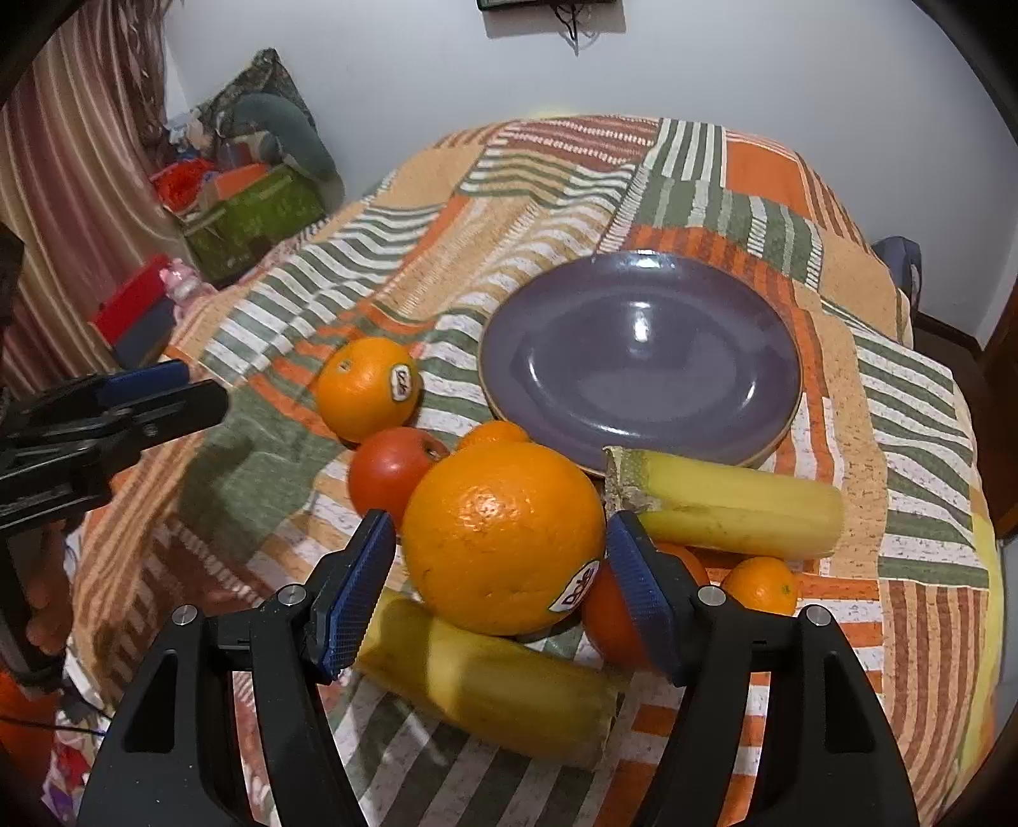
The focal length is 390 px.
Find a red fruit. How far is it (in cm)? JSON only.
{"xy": [390, 460], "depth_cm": 15.6}
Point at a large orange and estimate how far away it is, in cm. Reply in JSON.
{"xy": [503, 527], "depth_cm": 10.3}
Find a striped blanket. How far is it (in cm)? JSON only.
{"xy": [224, 515], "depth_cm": 18.4}
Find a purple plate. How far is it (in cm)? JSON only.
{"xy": [655, 351], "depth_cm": 22.1}
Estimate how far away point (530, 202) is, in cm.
35.6
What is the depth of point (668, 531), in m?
0.120
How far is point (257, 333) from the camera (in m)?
0.298
